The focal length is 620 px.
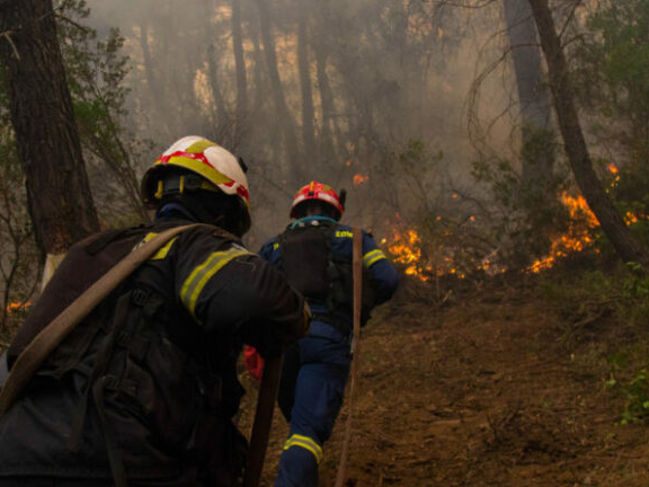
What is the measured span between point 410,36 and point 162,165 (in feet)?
105

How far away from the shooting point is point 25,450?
5.53ft

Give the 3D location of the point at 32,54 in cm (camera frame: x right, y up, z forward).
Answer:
(-228, 147, 464)

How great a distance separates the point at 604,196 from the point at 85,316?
7478mm

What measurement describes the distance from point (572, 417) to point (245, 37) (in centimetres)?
4537

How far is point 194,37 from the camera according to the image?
46.3 meters

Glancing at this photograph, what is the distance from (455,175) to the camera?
30.8 meters

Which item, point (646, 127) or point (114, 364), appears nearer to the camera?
point (114, 364)

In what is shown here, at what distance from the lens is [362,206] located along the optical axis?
22.8 m

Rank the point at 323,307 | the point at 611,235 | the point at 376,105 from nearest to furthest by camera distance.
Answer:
the point at 323,307, the point at 611,235, the point at 376,105

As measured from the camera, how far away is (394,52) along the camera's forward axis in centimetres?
3422

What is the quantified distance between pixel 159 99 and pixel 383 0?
17759 mm

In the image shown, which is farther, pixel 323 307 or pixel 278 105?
pixel 278 105

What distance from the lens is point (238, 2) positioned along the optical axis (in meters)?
39.8

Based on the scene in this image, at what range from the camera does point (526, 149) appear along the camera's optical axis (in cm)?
1067

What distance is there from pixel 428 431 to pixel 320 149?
26.7 m

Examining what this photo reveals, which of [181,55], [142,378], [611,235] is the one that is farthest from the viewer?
[181,55]

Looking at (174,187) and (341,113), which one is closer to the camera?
(174,187)

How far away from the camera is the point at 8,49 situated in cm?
461

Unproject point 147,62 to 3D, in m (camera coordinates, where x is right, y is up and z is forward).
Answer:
(-13.33, 13.61, 45.57)

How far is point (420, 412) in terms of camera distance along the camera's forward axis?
19.3 ft

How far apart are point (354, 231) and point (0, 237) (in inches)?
206

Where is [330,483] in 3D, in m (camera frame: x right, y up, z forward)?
(0.04, -1.66, 4.34)
